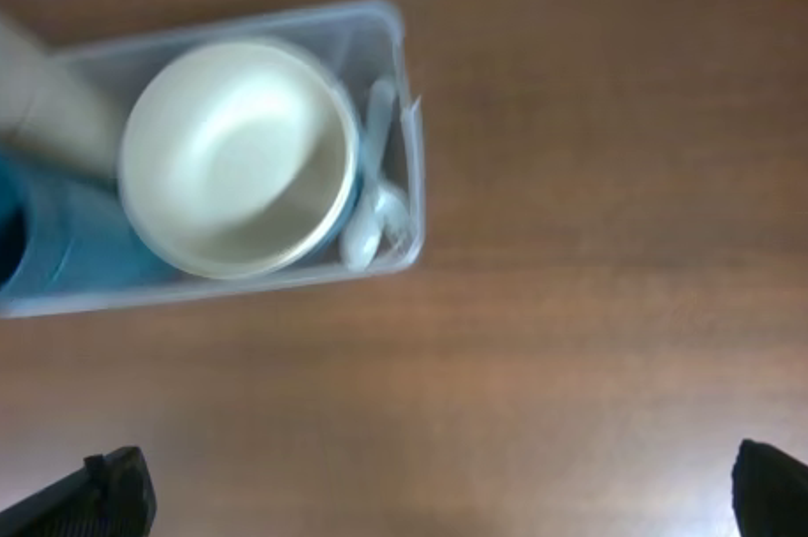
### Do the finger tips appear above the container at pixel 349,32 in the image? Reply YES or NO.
NO.

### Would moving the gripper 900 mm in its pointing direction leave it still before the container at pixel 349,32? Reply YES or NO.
NO.

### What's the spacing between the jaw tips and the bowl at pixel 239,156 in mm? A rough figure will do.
421

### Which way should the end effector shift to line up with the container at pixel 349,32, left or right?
left

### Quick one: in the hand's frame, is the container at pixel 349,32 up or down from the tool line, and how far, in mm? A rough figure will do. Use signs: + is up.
54

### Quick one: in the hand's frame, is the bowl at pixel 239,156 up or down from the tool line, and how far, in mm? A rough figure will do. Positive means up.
-39

